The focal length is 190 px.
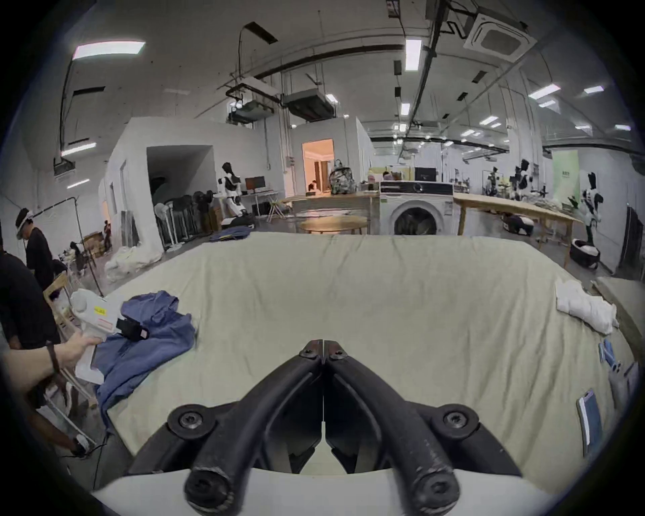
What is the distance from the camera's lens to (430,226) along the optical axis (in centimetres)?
137.4

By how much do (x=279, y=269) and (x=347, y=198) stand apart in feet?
3.632

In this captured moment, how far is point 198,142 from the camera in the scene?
11.896 ft

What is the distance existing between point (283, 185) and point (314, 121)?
261.1cm

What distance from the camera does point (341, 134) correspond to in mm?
5523

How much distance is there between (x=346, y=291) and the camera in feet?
1.675

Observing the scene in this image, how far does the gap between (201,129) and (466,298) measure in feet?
19.325

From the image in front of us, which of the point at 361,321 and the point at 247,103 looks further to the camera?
the point at 247,103

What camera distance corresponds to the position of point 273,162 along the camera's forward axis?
19.047ft

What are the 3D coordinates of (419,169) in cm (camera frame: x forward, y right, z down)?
(656.3, 391.9, -357.6)

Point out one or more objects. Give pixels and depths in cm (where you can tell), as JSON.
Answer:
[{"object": "white cloth", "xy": [586, 309]}, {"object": "person", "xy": [35, 252]}, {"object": "washing machine", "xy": [415, 213], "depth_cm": 139.0}, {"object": "shirt", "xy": [154, 334]}]

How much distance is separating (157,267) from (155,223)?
3.492 meters

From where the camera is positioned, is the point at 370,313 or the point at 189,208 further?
the point at 189,208

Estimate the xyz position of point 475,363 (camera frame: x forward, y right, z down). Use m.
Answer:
(0.235, 0.275, 0.190)

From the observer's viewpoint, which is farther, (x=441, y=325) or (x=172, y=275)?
(x=172, y=275)

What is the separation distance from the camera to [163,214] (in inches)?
122.63

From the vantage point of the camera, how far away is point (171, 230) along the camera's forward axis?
3.449 metres

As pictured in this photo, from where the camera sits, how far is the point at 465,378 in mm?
218
